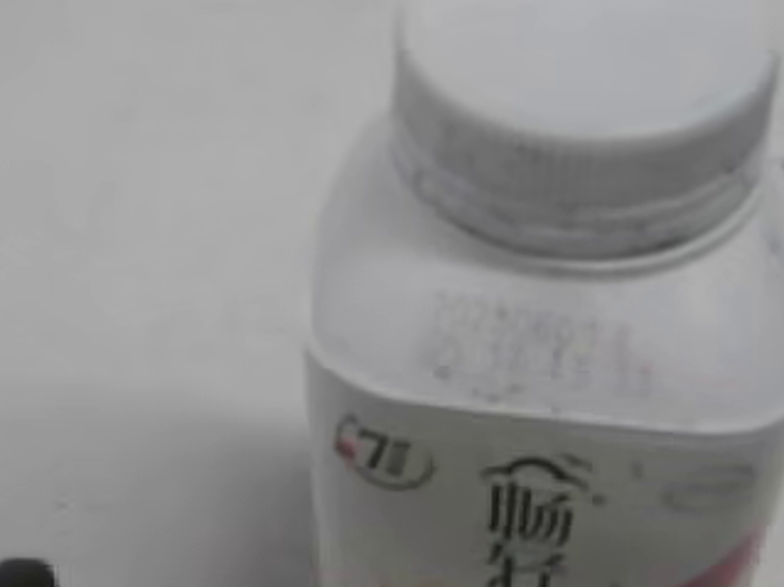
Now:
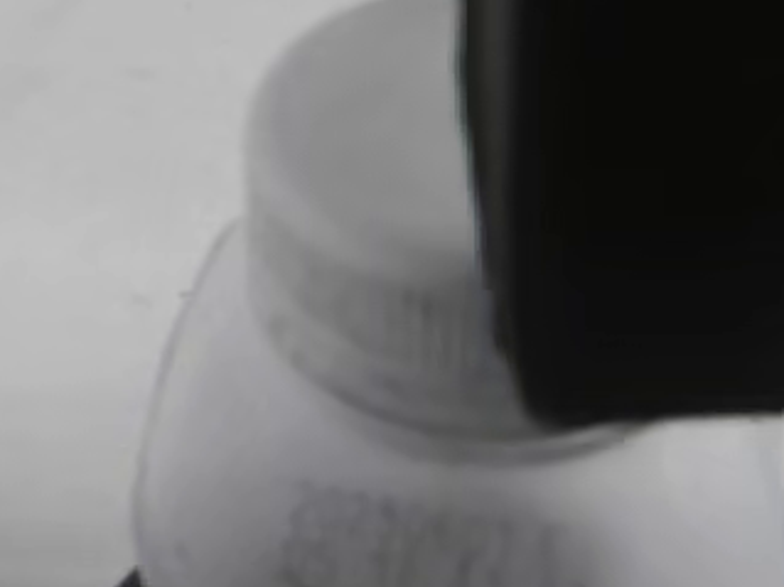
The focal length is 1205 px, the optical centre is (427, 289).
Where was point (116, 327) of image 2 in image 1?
hidden
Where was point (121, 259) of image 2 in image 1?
hidden
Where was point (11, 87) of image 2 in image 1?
[339, 0]
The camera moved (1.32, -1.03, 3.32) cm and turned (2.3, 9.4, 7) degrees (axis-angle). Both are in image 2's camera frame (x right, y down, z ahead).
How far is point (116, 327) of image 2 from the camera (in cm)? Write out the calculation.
Same point in image 1: hidden, so can't triangulate
Depth ≈ 23.0 cm
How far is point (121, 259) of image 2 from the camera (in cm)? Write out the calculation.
Same point in image 1: hidden, so can't triangulate
Depth ≈ 24.3 cm
